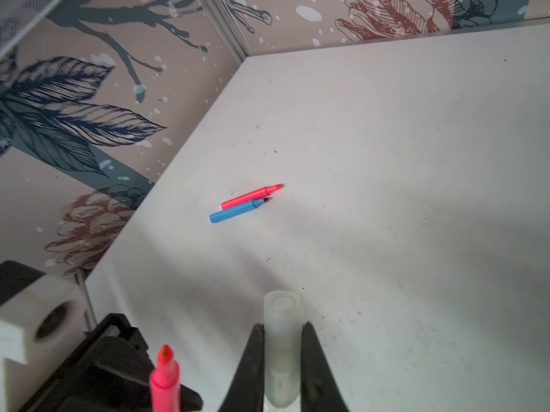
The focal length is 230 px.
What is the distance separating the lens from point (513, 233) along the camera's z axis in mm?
208

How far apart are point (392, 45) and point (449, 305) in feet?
1.31

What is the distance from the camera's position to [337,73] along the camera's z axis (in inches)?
17.26

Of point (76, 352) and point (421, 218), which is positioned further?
point (421, 218)

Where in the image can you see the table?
[418,179]

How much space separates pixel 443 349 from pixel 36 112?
754 millimetres

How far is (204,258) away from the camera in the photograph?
40.3cm

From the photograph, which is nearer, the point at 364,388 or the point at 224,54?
the point at 364,388

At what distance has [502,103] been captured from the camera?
0.856ft

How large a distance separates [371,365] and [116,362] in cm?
21.6

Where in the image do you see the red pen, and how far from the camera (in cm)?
(252, 196), 39.0 cm

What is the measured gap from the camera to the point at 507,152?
0.779ft

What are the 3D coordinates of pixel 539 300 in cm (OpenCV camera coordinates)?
(21.7, 7.3, 18.2)

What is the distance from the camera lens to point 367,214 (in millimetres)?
288

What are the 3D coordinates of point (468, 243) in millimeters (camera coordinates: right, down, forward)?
(192, 35, 222)

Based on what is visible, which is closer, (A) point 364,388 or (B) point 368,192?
(A) point 364,388

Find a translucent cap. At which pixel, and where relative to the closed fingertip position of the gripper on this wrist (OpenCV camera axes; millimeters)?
(281, 310), offset (0, -13, -9)

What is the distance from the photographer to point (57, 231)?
56.6 cm

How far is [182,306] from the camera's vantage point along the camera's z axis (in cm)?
38.1

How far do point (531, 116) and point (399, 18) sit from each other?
28.7 cm
